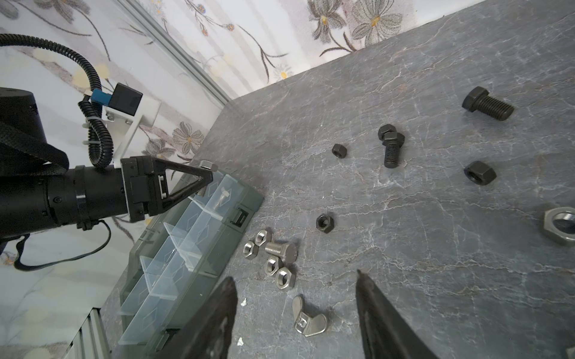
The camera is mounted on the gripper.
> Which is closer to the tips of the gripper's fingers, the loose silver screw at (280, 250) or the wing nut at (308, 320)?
wing nut
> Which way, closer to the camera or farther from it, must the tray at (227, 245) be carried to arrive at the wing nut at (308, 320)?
closer
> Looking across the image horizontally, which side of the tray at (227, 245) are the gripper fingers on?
right
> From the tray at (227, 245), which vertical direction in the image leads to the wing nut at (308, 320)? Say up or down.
down
